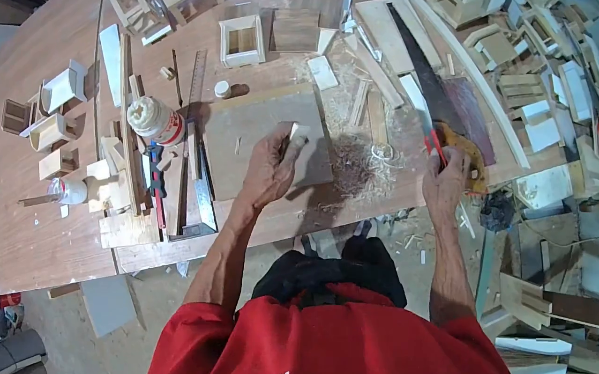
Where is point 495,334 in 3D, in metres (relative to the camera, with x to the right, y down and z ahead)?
(1.154, 0.799, 1.211)

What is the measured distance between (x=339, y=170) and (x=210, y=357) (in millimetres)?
423

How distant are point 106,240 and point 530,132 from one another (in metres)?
1.036

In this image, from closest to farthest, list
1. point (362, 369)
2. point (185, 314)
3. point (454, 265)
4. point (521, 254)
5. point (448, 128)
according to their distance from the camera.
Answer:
point (362, 369) → point (185, 314) → point (454, 265) → point (448, 128) → point (521, 254)

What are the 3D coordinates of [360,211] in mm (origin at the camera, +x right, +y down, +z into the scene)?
(123, 48, 568)

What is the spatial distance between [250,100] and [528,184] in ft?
2.297

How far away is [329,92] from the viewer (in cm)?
58.9

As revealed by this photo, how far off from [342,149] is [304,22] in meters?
0.310

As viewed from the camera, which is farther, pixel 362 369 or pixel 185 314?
pixel 185 314

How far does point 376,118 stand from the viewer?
0.578 meters

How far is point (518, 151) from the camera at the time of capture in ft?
1.799

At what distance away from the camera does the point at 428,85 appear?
21.76 inches

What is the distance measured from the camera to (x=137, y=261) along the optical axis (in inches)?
22.50

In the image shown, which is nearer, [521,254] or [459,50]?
[459,50]

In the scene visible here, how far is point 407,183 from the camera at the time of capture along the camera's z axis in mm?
568

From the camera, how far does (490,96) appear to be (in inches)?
22.41

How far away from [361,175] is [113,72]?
26.98 inches

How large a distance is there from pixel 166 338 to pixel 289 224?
1.063 ft

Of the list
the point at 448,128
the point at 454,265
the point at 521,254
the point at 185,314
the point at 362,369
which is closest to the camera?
the point at 362,369

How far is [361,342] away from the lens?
25.5cm

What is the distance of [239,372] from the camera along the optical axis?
223 millimetres

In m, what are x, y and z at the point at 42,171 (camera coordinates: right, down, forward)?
(-0.698, -0.065, 0.556)

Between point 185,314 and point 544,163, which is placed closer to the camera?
point 185,314
